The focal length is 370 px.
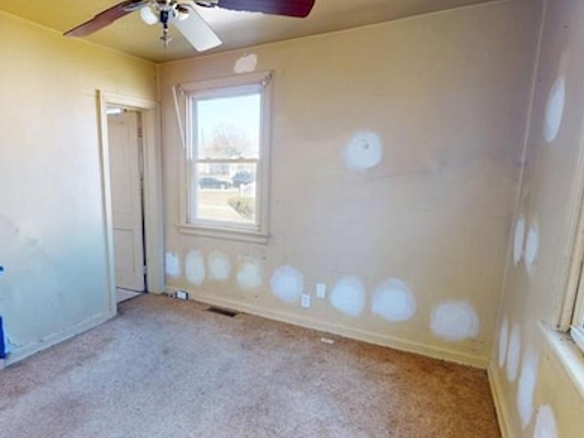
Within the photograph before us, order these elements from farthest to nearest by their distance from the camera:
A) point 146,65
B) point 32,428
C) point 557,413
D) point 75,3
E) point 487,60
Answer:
point 146,65 → point 487,60 → point 75,3 → point 32,428 → point 557,413

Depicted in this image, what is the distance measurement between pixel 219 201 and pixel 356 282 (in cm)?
150

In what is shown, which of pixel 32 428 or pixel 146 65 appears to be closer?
pixel 32 428

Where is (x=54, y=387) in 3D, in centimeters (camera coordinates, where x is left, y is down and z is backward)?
(155, 110, -218)

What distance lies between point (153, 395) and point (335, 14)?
2.78 m

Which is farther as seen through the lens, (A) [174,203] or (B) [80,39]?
(A) [174,203]

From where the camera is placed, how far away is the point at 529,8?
2574 mm

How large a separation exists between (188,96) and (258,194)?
47.5 inches

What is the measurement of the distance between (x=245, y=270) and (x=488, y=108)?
7.52 ft

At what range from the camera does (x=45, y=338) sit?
2.65 meters

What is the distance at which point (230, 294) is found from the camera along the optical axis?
12.2 ft

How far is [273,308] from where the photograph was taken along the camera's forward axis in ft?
11.6

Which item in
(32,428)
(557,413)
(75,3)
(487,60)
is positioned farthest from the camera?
(487,60)

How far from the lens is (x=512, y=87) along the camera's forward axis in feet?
8.78

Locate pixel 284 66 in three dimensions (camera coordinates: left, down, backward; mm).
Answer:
(96, -1259, -3170)

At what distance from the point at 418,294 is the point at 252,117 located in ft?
6.63

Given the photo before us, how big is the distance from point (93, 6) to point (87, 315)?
7.92ft

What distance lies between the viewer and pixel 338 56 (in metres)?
3.02

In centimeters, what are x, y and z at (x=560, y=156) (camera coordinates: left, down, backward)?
(-115, -27, -189)

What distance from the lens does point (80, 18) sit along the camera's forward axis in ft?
7.88

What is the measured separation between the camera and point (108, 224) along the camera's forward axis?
3163 millimetres

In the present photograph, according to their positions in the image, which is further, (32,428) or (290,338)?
(290,338)

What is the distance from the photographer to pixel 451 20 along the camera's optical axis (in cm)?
273
